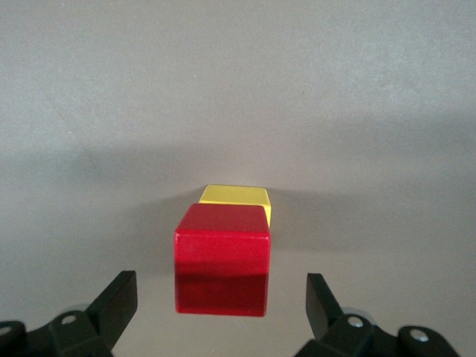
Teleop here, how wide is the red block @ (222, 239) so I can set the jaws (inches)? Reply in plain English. Close to 2.0 inches.
